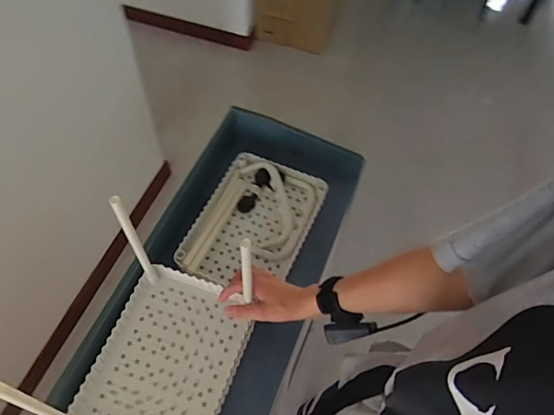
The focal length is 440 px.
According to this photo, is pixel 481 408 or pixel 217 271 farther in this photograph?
pixel 217 271

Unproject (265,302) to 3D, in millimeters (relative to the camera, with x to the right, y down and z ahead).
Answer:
(-19, 145, 668)

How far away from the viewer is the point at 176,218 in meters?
0.820

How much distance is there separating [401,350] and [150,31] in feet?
8.306

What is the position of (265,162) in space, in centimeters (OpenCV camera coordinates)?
(-2.6, -9.4, 93.3)

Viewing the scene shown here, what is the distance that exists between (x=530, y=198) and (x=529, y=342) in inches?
4.73

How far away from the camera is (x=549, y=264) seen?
34.7cm

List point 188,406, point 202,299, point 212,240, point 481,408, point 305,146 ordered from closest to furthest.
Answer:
point 481,408 → point 188,406 → point 202,299 → point 212,240 → point 305,146

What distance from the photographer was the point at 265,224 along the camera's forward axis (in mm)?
884

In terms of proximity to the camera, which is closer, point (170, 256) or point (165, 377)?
point (165, 377)

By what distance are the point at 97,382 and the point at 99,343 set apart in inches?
2.39

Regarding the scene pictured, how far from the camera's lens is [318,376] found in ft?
6.175

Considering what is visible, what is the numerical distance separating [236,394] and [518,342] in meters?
0.495

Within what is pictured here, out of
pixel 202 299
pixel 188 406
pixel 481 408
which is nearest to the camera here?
pixel 481 408

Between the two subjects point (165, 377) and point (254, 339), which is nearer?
point (165, 377)

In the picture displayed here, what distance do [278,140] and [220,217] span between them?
0.688 feet

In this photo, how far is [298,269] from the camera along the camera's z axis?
102.1 cm

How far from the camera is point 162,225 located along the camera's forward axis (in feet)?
2.610

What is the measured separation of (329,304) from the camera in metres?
0.631

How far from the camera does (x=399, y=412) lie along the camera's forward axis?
0.400 meters

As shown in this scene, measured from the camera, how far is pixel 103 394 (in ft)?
2.150

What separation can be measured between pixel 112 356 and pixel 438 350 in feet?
1.638

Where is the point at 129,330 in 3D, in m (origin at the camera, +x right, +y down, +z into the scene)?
(-0.244, 0.203, 0.714)
